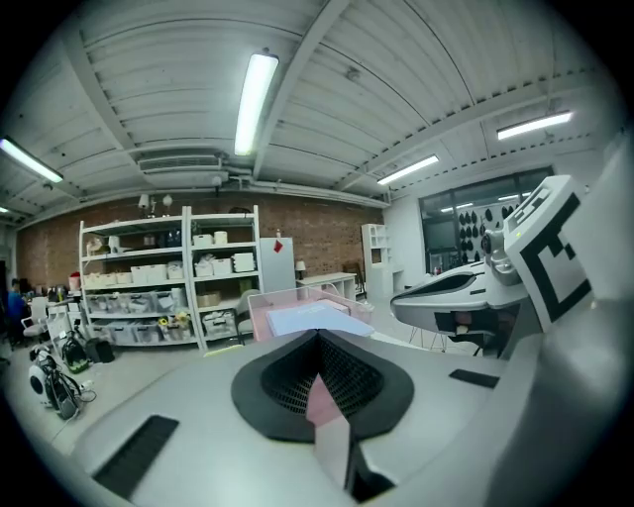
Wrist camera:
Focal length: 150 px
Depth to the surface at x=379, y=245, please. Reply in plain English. Maybe 12.4 ft.
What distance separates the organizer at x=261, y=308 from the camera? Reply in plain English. I'd estimate 1.5 ft.
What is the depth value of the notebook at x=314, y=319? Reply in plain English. Somewhere near 1.1 ft.
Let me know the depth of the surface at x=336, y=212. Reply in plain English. The depth is 11.6 ft.
